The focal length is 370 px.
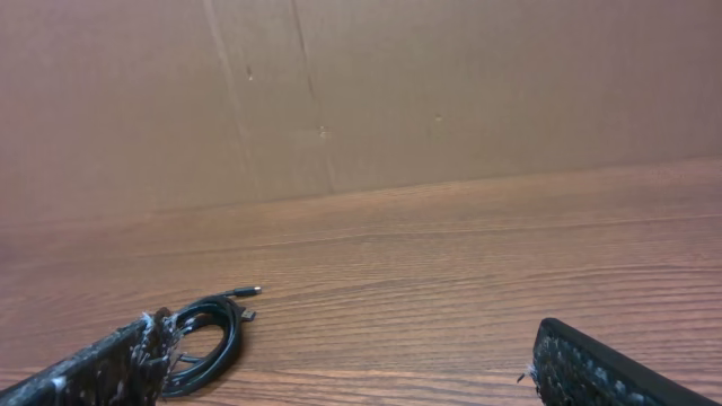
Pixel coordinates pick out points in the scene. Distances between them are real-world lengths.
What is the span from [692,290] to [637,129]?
0.313 metres

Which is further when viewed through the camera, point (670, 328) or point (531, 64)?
point (531, 64)

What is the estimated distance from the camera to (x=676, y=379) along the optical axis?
0.256 meters

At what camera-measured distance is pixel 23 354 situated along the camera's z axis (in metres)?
0.406

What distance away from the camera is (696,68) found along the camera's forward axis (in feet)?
1.637

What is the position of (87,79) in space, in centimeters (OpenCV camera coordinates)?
(-48.0, -21.6, 64.3)

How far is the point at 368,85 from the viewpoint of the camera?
1.889 ft

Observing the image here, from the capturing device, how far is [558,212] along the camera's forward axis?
477 mm

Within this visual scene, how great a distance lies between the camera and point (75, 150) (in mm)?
712

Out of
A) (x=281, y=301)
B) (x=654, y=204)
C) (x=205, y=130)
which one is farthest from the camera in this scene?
(x=205, y=130)

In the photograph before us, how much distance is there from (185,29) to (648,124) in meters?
0.726

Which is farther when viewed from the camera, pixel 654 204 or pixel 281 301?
pixel 654 204

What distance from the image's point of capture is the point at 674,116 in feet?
1.733

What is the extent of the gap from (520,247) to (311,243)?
0.892ft

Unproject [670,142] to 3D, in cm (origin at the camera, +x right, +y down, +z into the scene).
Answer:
(47.0, -8.8, 54.4)

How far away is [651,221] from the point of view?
424 millimetres

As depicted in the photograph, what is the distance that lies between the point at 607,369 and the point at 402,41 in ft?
1.786

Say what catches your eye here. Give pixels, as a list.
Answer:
- cables [209,333]
